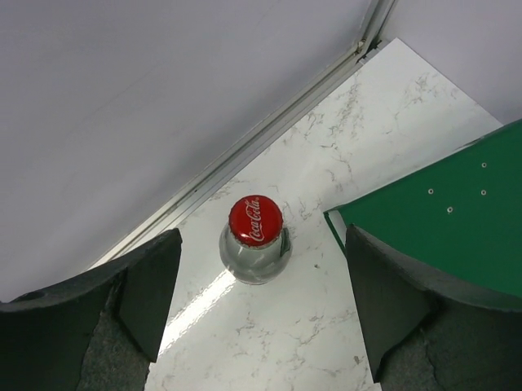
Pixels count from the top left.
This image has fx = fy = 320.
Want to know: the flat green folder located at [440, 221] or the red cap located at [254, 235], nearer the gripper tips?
the red cap

